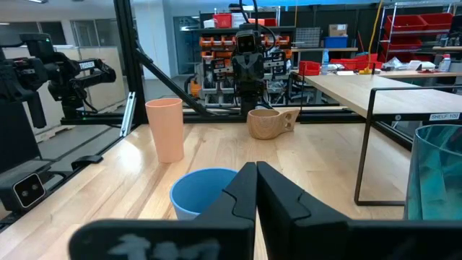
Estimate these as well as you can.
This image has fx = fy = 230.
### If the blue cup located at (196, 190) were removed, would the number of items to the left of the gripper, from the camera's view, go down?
Yes.

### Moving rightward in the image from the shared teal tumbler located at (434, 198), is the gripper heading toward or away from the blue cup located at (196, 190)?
Away from.

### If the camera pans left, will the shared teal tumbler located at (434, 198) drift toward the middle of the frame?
No.

